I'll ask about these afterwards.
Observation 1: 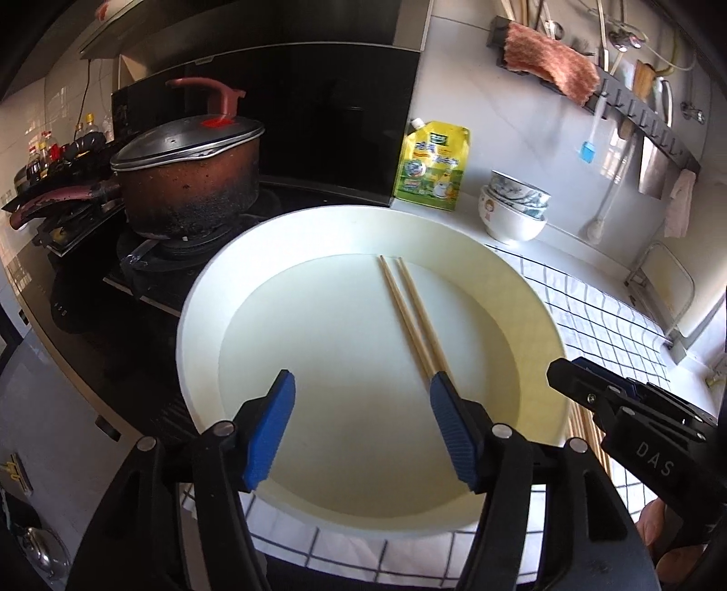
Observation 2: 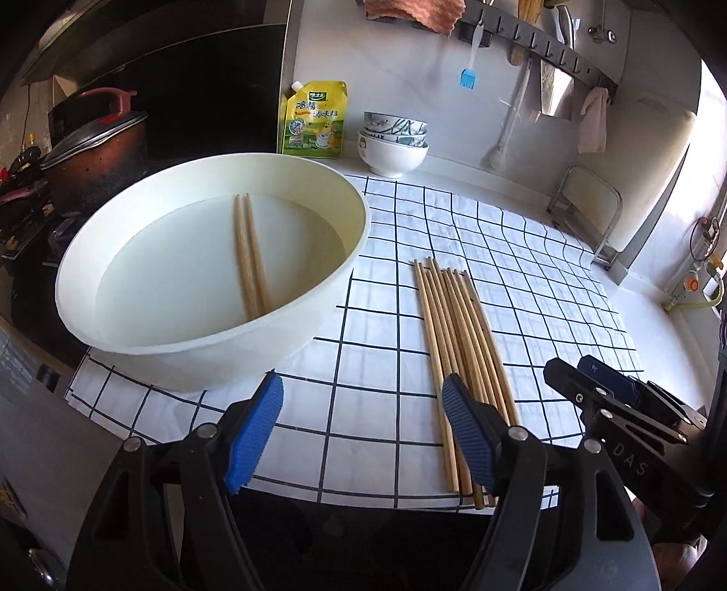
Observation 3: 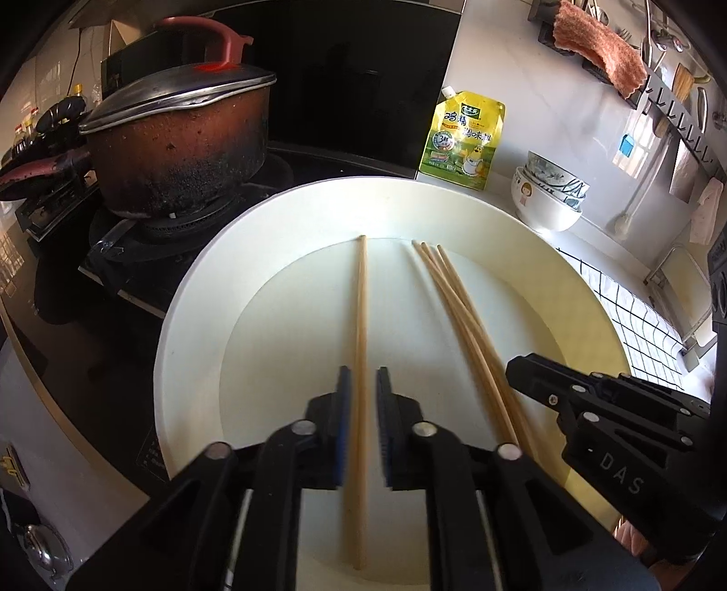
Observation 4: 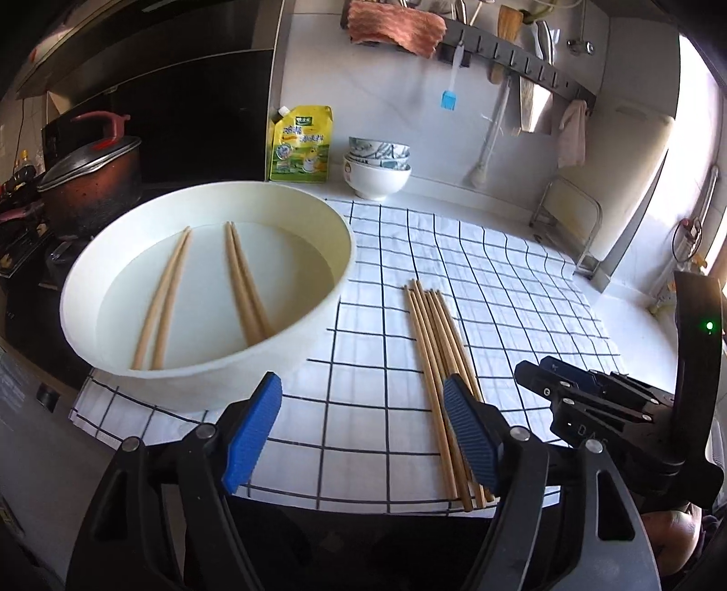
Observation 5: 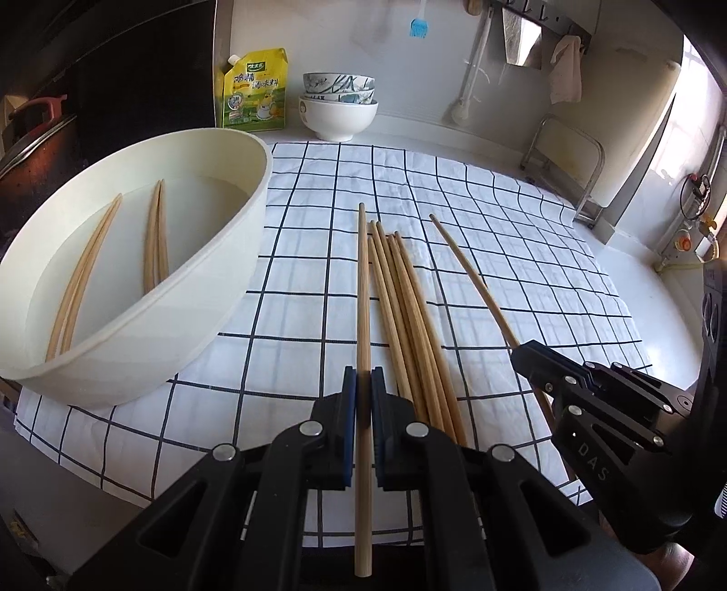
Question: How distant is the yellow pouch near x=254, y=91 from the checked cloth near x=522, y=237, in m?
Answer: about 0.520 meters

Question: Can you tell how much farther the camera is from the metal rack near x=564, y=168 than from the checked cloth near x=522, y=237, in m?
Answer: about 0.095 meters

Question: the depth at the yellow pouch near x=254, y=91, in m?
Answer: about 0.379 meters

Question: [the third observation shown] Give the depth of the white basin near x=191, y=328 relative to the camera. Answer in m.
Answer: about 0.112 meters

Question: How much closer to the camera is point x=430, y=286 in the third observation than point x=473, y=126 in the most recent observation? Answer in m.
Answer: 0.253 meters

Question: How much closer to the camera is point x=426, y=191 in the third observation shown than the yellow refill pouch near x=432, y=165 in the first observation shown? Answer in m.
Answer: 0.262 meters

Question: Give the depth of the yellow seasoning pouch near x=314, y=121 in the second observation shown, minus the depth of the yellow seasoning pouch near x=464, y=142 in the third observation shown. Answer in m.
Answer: 0.080 meters

